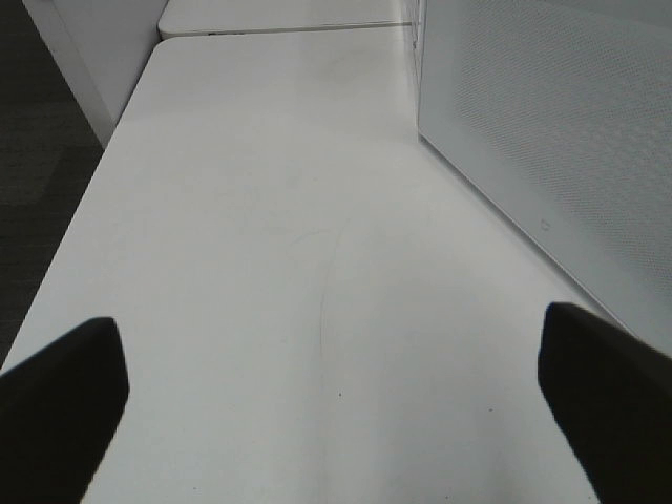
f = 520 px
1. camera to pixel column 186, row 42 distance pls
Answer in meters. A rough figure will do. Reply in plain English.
From where the picture was taken, pixel column 186, row 42 is about 0.72 meters away.
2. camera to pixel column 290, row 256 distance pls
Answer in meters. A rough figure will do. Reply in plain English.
From where the picture was taken, pixel column 290, row 256 is about 0.46 meters away.
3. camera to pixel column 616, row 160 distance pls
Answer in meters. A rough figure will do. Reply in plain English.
From where the picture was taken, pixel column 616, row 160 is about 0.33 meters away.
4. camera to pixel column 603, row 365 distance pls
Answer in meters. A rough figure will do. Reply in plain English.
From where the picture was taken, pixel column 603, row 365 is about 0.10 meters away.
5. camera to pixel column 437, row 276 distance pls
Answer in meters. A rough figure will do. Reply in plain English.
From where the picture was taken, pixel column 437, row 276 is about 0.44 meters away.
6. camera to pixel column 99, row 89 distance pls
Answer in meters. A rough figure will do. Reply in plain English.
From where the picture was taken, pixel column 99, row 89 is about 0.58 meters away.
